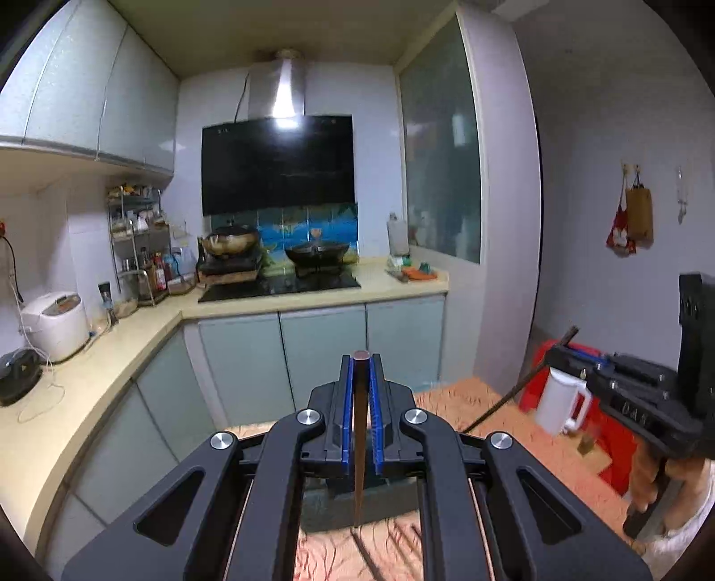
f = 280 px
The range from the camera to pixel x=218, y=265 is 113.7 centimetres.
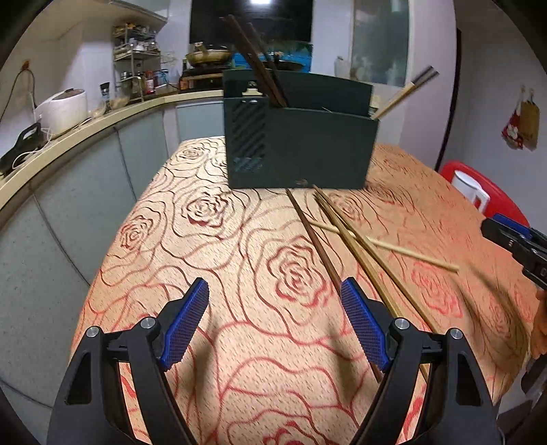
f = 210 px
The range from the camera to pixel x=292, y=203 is 26.6 centimetres.
